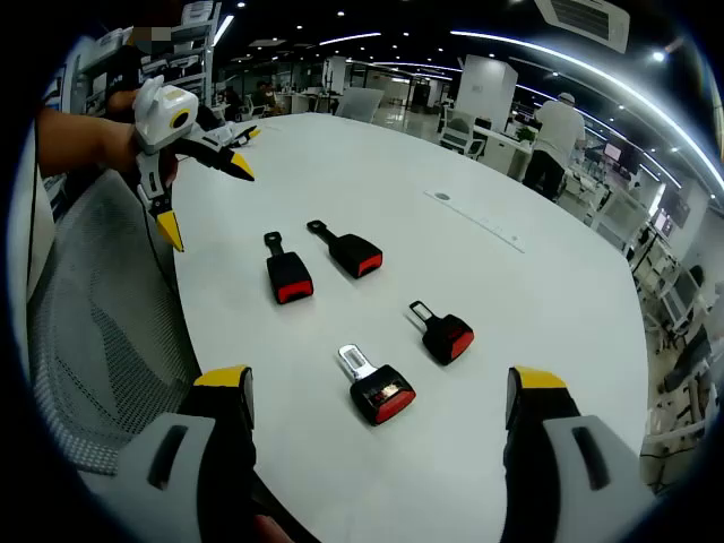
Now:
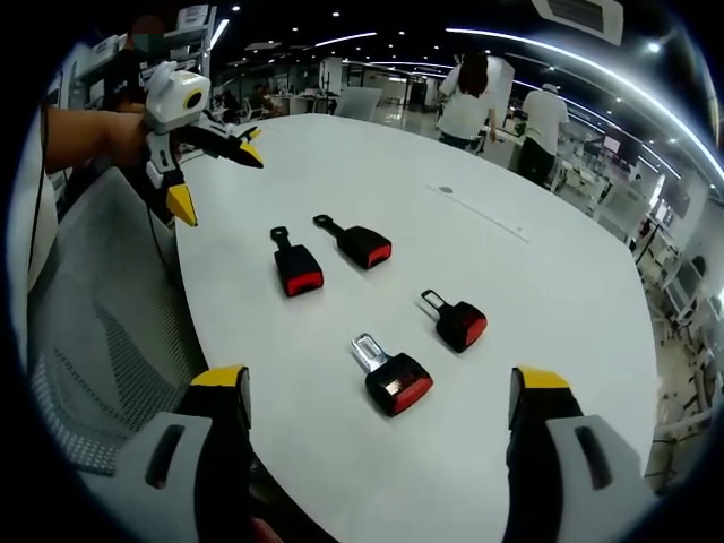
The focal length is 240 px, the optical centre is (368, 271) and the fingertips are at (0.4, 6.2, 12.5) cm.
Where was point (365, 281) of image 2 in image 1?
[355, 290]
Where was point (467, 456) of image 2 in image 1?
[451, 465]
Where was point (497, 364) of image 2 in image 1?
[483, 376]
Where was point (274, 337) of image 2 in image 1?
[265, 344]
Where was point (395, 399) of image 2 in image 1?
[377, 410]
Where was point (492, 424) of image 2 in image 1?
[476, 435]
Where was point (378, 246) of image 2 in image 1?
[369, 255]
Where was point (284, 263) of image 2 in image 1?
[275, 270]
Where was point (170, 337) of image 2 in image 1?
[166, 341]
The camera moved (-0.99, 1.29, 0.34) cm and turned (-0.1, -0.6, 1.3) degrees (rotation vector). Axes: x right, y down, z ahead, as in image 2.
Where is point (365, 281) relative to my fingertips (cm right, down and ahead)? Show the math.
Match in image 1: (355, 290)
Lens distortion: small
With the camera's turn undone = (355, 290) rotated by (0.1, 0.6, -1.3) degrees = (358, 290)
Shift in y = 290 - 281 = 9 px, too small to triangulate
Depth by eye: about 32.9 cm
Right of the camera = (x - centre x) * depth / focal length = (365 - 368) * 32.9 / 240 = -0.4 cm
Down from the camera = (y - centre y) * depth / focal length = (281 - 271) * 32.9 / 240 = 1.4 cm
From the fingertips = (right, down, depth) - fingertips = (-0.4, 1.4, 32.9) - (0.4, 6.2, 12.5) = (-0.8, -4.8, 20.4) cm
Between the fingers? no
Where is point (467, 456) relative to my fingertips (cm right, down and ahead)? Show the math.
Match in image 1: (451, 465)
Lens distortion: too large to triangulate
Depth by eye: about 16.3 cm
Right of the camera: about 9.4 cm
Down from the camera: about 17.6 cm
From the fingertips = (right, down, depth) - fingertips = (9.4, 17.6, 16.3) - (0.4, 6.2, 12.5) = (9.0, 11.4, 3.8) cm
Between the fingers? no
